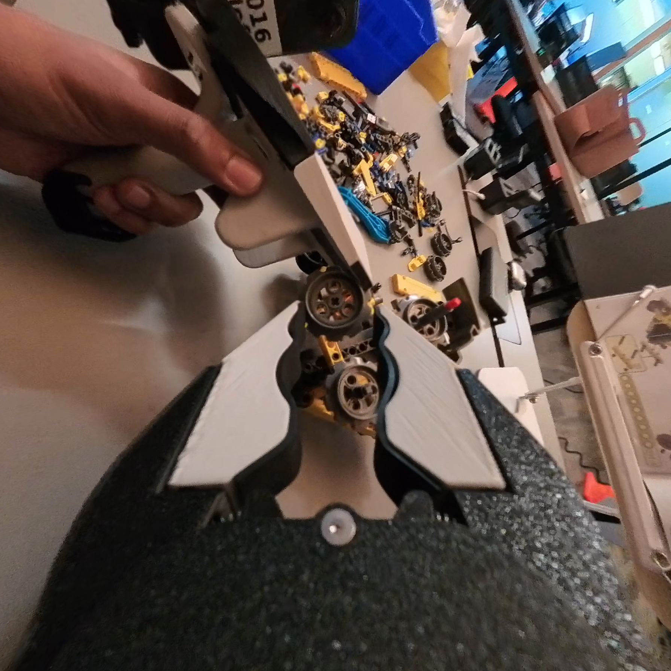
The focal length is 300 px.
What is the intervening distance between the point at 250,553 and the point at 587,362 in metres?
0.40

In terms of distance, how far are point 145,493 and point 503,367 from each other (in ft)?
1.76

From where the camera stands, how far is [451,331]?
0.22 m

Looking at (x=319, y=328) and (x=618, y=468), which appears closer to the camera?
(x=319, y=328)

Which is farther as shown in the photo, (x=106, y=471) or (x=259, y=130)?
(x=106, y=471)

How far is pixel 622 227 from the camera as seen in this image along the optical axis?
0.35 m

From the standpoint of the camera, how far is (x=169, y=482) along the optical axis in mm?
64

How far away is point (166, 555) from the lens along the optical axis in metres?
0.05

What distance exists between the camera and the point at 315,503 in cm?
22.9

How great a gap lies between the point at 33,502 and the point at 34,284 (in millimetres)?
110

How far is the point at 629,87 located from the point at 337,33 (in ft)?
22.34

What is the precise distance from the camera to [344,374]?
0.539 ft

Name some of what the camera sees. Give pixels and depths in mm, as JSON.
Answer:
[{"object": "vehicle", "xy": [342, 365], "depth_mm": 170}, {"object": "counter", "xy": [102, 365], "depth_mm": 175}, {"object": "booklet", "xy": [653, 384], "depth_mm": 291}, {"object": "blue bin", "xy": [385, 27], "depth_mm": 387}]

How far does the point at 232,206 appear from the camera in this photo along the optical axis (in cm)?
14.5

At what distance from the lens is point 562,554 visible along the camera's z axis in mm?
51

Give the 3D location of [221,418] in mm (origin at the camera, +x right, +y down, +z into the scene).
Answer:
(-29, 21, 78)

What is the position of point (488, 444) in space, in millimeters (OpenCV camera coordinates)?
(36, 25, 70)
